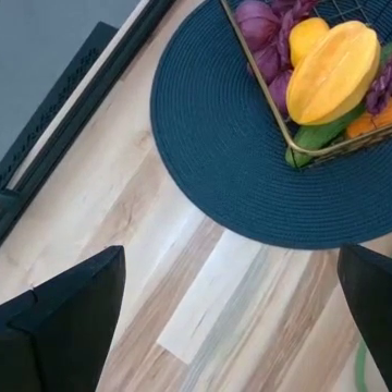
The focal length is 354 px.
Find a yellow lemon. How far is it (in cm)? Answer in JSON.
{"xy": [306, 38], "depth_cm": 34.4}
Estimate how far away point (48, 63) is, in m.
1.509
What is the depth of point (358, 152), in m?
0.399
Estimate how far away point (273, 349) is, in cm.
36.5
